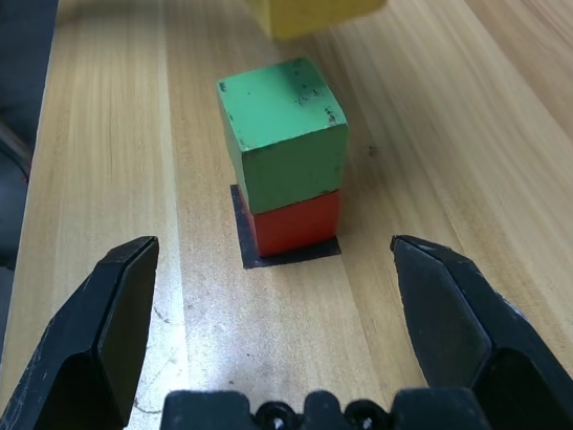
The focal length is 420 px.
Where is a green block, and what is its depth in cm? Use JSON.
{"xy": [285, 124], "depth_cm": 14.7}
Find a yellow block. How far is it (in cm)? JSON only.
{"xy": [290, 9], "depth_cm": 12.6}
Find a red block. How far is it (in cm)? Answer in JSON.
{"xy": [299, 224], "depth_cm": 19.0}
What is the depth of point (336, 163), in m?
0.161
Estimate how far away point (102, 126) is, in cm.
27.0
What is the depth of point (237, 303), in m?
0.197
